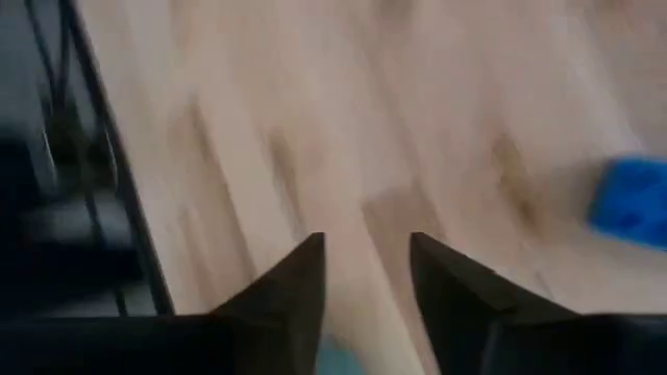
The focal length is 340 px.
L/R offset to the small blue block at x=628, y=208:
right by 0.115 meters
distance camera to the small blue block at x=628, y=208:
0.146 meters
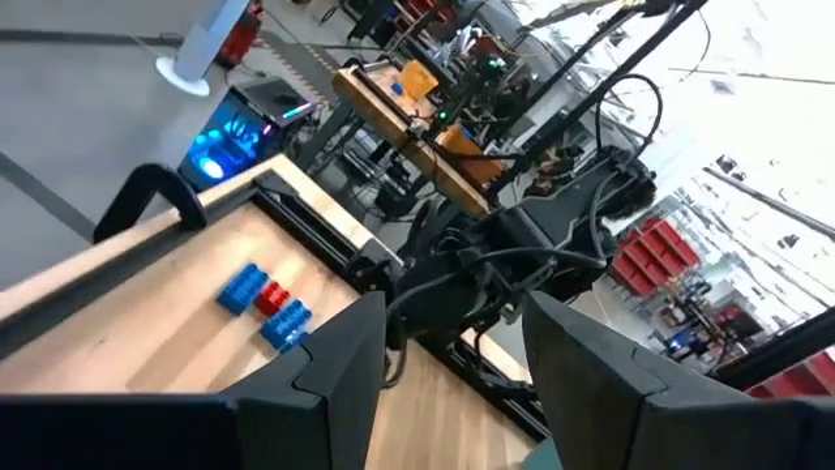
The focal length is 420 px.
L/R offset to the blue block at x=239, y=294:
left by 0.210 meters
distance camera to the blue block at x=239, y=294:
0.463 meters
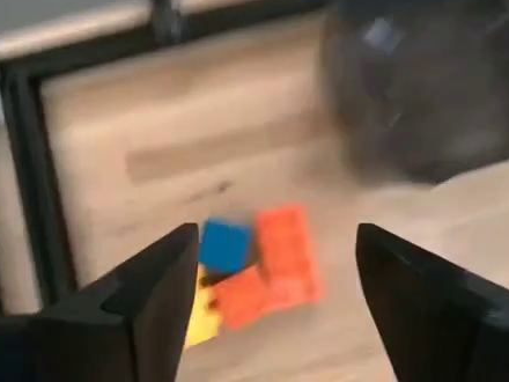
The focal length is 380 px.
L/R offset to the orange-red block at x=282, y=230:
right by 0.012 meters
distance camera to the red block at x=241, y=291:
0.233 meters
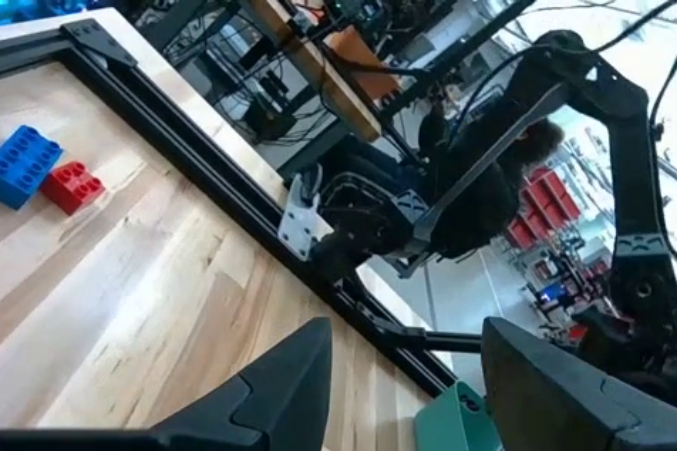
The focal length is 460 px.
L/R offset to the small blue square block:
left by 0.260 meters
distance camera to the small blue square block:
0.318 meters
